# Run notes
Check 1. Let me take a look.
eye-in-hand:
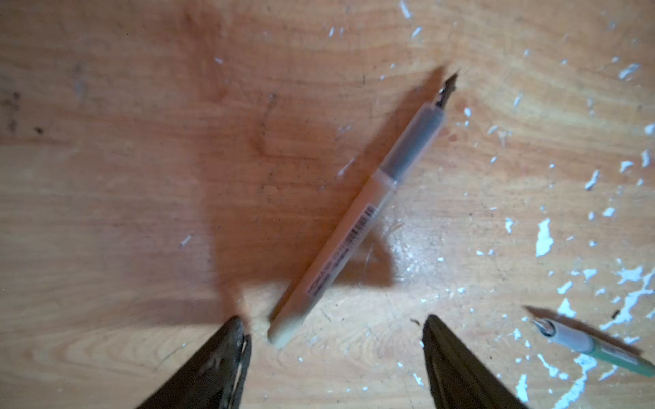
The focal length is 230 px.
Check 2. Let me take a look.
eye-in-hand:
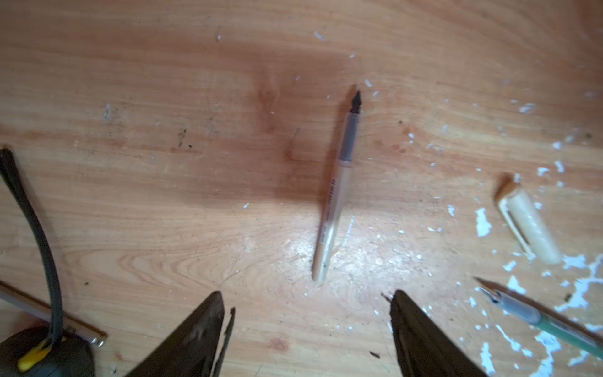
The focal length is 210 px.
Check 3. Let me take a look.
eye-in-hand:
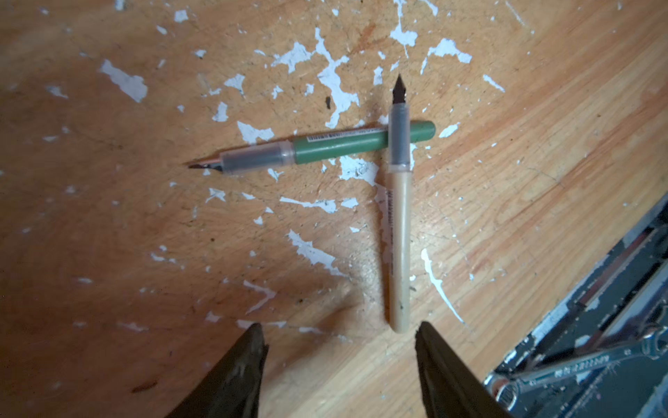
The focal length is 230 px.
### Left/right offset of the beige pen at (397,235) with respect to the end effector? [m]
right: 0.031

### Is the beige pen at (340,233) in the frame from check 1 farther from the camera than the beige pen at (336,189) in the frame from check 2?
nope

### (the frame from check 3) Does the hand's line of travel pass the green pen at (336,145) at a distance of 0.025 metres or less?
nope

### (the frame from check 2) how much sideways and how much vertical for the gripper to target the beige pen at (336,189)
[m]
right: 0.021 and up: 0.023

